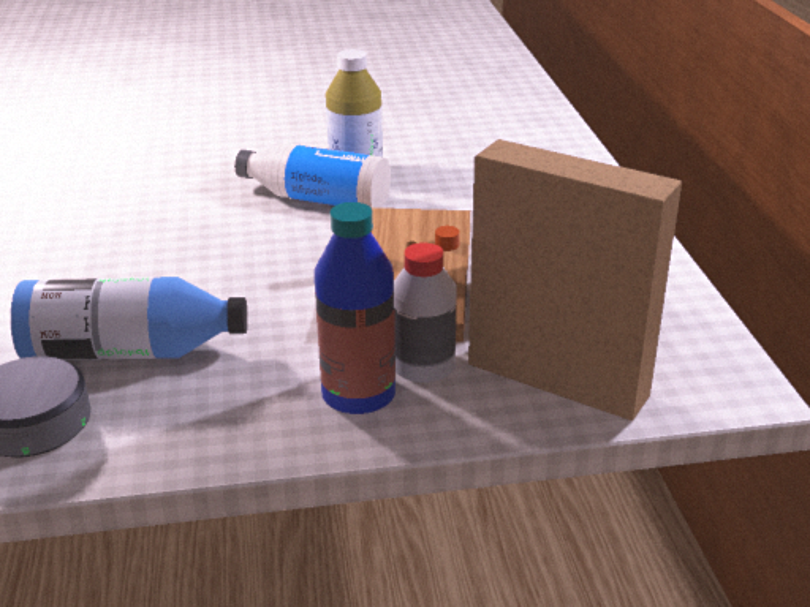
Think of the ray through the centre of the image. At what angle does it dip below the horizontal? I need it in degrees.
32
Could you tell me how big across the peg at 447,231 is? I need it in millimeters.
23
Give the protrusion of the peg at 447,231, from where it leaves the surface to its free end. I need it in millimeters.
15
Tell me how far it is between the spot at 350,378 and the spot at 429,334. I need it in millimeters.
73
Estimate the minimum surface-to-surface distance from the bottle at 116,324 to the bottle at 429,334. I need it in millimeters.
119
